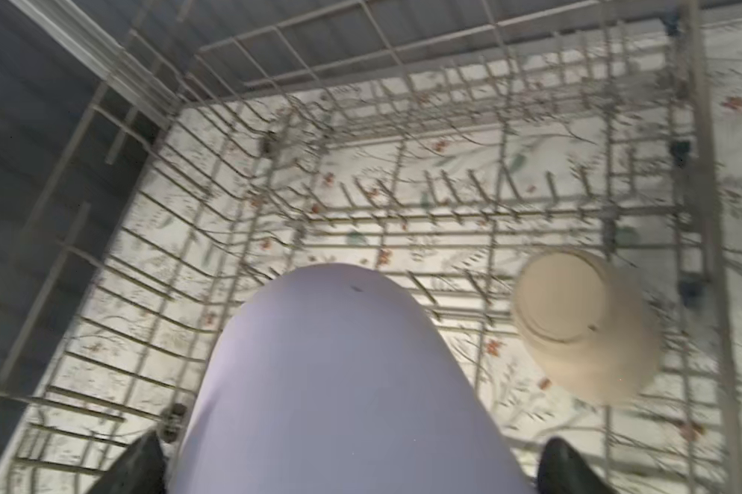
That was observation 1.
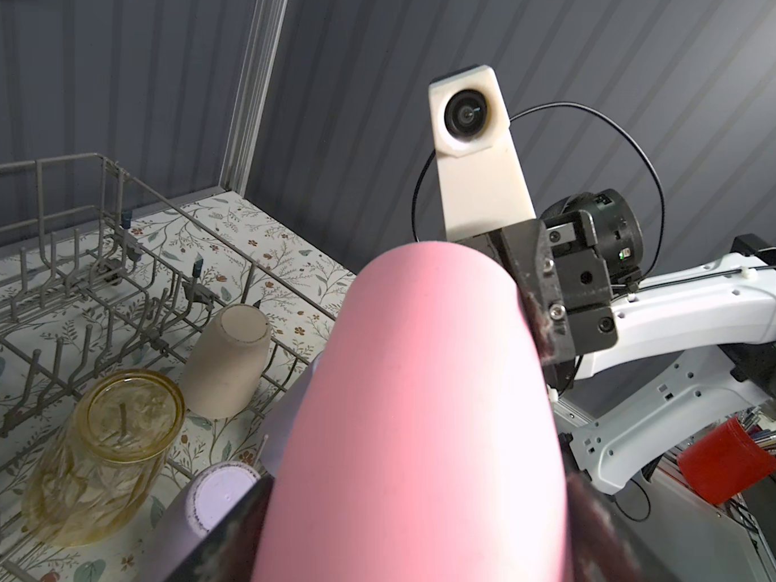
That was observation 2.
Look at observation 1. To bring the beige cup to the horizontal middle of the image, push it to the left.
